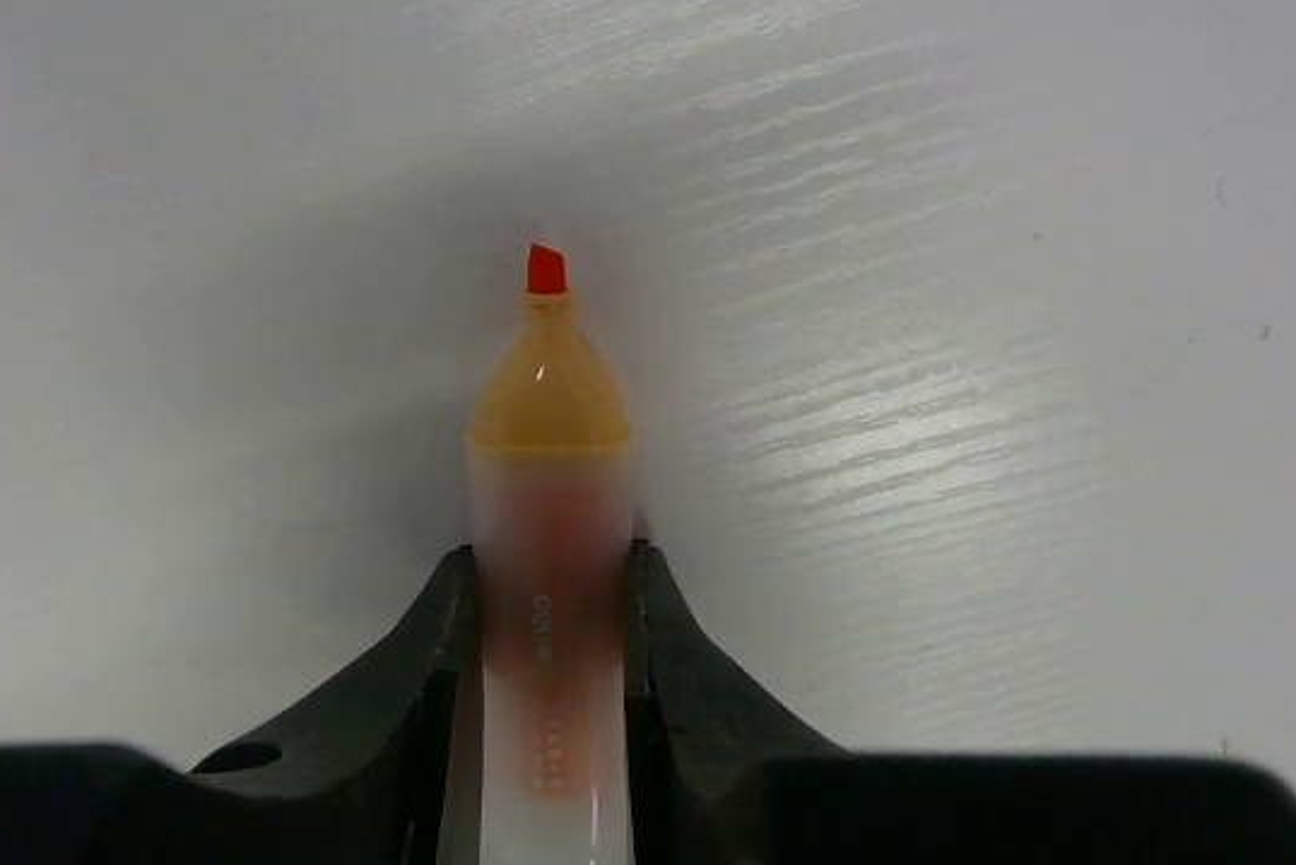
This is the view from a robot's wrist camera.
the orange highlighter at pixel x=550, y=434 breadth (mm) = 22
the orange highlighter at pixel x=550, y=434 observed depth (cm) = 12.8
